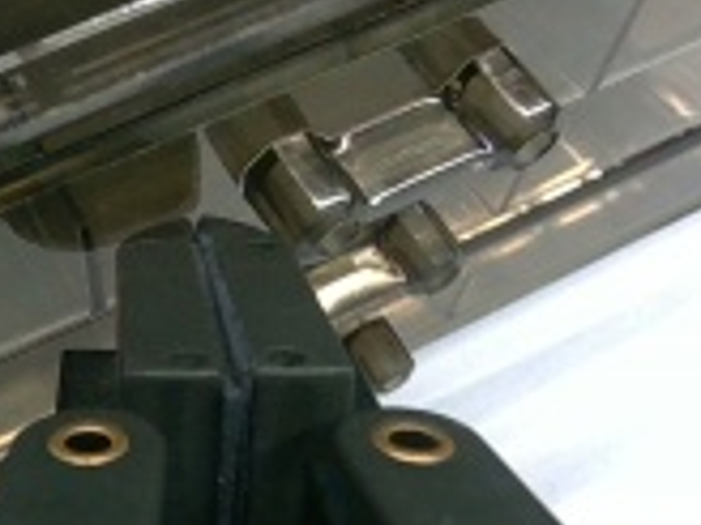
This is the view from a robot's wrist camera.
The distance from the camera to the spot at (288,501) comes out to eight centimetres.
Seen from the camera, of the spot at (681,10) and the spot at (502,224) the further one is the spot at (502,224).
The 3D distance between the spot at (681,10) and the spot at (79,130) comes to nine centimetres.
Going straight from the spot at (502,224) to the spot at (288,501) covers nine centimetres.
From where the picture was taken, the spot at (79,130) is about nine centimetres away.
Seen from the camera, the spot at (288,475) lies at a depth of eight centimetres.
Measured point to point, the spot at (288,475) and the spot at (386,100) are four centimetres apart.
